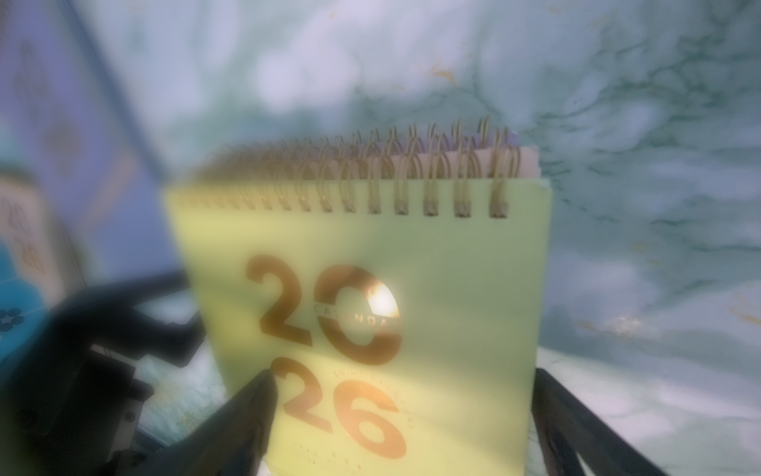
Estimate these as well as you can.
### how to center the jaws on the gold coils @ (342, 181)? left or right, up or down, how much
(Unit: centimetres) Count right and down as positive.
-1.7, -6.4

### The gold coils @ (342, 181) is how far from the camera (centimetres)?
8.2

